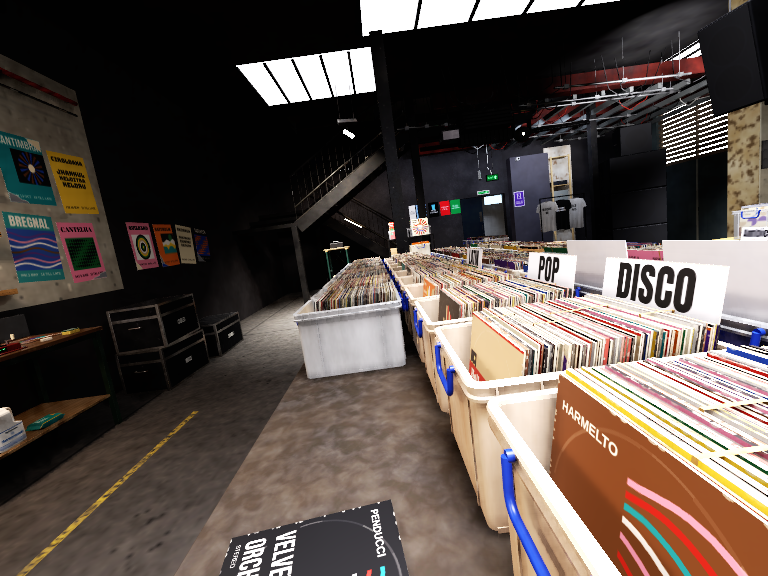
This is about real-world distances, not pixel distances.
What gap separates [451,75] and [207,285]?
567.1 cm

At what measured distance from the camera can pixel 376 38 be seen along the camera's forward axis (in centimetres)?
441.7

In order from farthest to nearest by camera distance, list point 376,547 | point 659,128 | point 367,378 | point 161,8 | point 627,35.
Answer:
point 659,128 > point 627,35 > point 161,8 > point 367,378 > point 376,547

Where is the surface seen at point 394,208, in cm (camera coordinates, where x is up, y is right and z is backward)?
(110.8, 14.6, -472.0)

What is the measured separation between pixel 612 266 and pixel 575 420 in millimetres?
555

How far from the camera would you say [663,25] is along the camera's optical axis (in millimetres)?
5301

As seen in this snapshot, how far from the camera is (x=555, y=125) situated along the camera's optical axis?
295.01 inches

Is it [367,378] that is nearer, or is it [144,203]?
[367,378]

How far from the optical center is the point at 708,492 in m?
0.254

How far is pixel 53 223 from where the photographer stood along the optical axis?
10.623 feet

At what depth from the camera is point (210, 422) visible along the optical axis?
271.6cm

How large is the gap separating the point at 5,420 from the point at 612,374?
3.224m

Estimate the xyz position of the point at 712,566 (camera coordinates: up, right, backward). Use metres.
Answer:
(-0.205, 0.242, -0.250)

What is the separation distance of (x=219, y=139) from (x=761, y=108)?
8.448m

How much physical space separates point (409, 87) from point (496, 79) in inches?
66.68

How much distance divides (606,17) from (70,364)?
25.848 ft

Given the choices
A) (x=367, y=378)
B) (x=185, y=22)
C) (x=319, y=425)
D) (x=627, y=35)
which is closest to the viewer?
(x=319, y=425)

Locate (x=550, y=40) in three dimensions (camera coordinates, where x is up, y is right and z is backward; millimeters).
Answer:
(3861, 2598, -5283)

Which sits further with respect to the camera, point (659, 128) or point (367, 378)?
point (659, 128)

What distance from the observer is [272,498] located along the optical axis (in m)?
0.748

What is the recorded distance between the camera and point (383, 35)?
4.560 m

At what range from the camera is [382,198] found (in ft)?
33.899

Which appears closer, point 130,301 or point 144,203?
point 130,301
